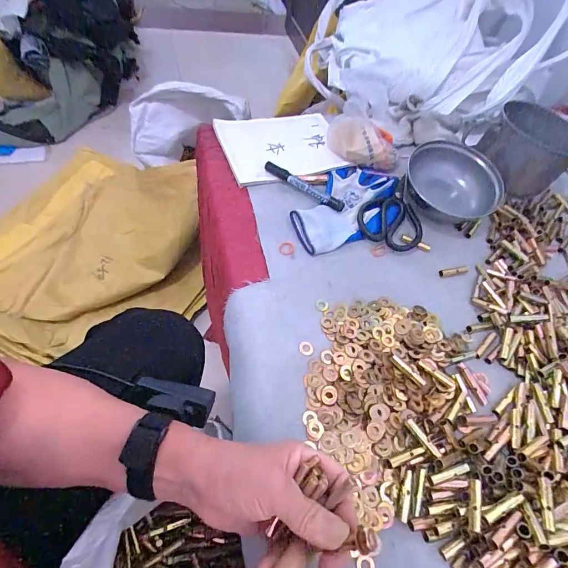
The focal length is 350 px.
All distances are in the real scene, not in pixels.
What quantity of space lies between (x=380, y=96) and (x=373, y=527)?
61.6 centimetres

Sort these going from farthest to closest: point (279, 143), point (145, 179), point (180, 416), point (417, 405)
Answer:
point (145, 179), point (279, 143), point (417, 405), point (180, 416)

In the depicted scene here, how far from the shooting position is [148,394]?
0.315 metres

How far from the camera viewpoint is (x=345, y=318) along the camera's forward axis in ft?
1.381

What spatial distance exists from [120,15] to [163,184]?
0.552 metres

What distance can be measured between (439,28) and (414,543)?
771 mm

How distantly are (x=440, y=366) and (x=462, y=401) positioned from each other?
0.136ft

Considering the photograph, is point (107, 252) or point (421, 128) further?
point (107, 252)

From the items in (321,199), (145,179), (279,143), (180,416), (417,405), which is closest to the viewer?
(180,416)

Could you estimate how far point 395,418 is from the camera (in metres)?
0.360

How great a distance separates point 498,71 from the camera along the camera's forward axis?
0.582 meters

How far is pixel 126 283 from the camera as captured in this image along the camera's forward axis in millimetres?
771

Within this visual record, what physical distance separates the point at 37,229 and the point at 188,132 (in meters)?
0.416

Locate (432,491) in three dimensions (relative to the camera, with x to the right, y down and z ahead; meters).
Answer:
(0.140, 0.196, 0.331)

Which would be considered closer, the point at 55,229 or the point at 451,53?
the point at 451,53

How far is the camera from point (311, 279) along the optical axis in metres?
0.440

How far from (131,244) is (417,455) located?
0.697m

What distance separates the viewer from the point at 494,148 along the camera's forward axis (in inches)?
22.40

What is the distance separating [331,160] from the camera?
548mm

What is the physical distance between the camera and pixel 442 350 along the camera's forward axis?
1.335 feet

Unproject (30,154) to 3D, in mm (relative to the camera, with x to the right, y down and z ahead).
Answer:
(-674, -345, 933)

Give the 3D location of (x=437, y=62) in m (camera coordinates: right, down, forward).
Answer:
(0.267, -0.386, 0.611)

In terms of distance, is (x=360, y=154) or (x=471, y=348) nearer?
(x=471, y=348)
